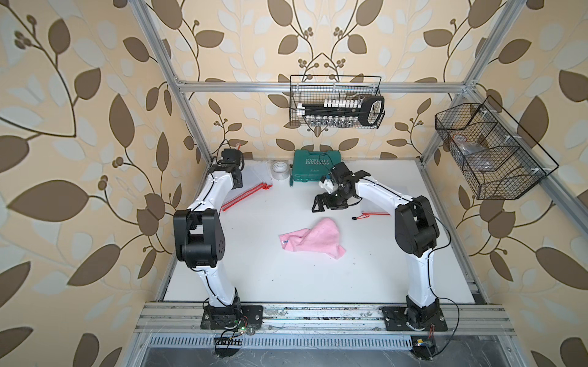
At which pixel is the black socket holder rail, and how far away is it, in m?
(331, 113), 0.860 m
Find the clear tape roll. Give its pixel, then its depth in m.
(280, 170), 1.168 m
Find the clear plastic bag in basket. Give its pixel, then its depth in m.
(477, 157), 0.713 m
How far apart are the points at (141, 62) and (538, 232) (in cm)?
136.3
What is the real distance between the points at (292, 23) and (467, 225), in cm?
105.4
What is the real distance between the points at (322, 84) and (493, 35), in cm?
60.5
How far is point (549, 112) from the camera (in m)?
0.634
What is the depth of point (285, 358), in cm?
69.0
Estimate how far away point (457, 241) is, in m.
0.982
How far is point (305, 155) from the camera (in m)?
1.186
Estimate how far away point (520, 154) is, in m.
0.679
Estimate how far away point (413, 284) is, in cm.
63.6
